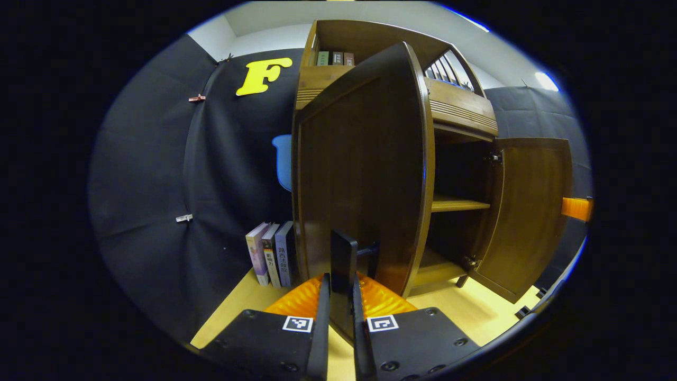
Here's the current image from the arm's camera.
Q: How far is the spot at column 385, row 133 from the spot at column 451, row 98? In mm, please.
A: 392 mm
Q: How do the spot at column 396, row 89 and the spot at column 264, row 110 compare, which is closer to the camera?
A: The spot at column 396, row 89
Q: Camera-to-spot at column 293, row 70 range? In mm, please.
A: 685 mm
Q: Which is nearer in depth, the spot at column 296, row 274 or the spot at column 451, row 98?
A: The spot at column 451, row 98
